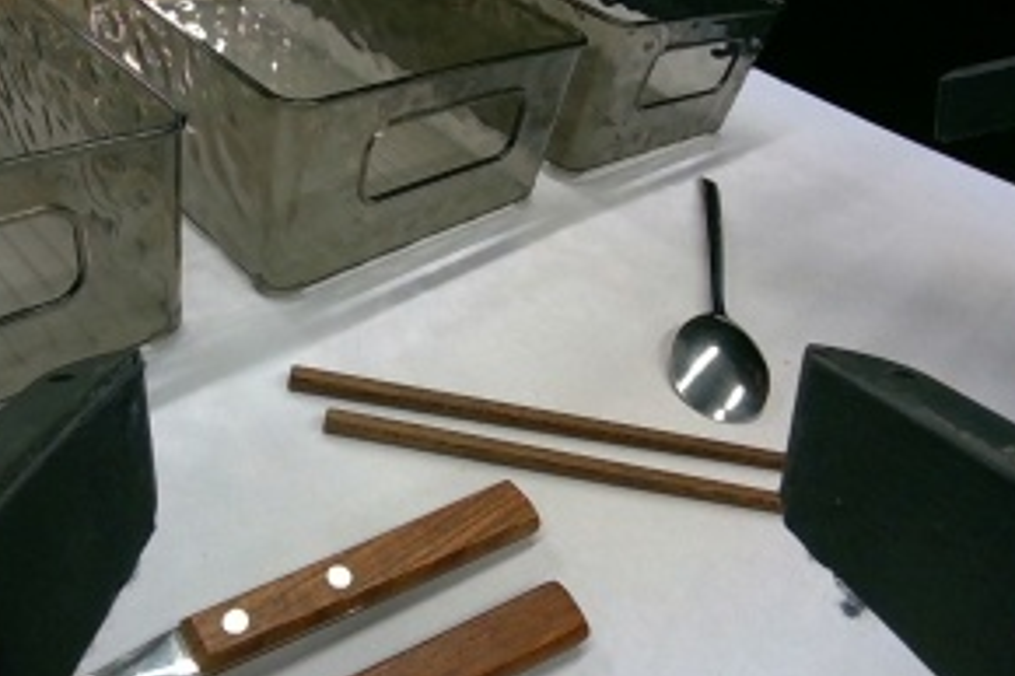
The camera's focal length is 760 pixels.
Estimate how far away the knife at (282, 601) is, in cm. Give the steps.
Actual span ≈ 1.3 cm
Edges: (274, 582), (297, 634)
Span in pixels = √((297 − 274)² + (634 − 582)²) = 57 px
Distance = focal length × actual span ÷ span in pixels = 760 × 1.3 ÷ 57 = 17.3 cm
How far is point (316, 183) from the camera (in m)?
0.246
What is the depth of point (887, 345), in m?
0.318
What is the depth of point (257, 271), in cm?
26.9
